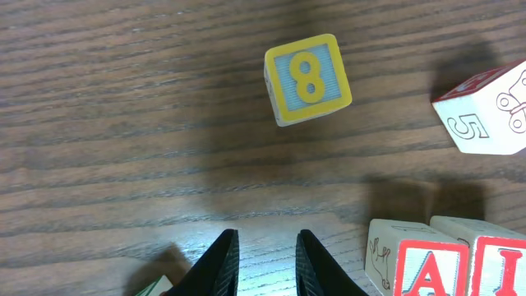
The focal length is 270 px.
Q1. What would it take, sideways and vertically, for the arm to point at the white block @ (x=497, y=243) (metres)? Just the number. Positive means right and down.
A1. (0.096, 0.011)

Q2. how far do the fingers have to go forward to get to the white block @ (x=497, y=243)
(Unit: metres) Just the number.
A2. 0.010

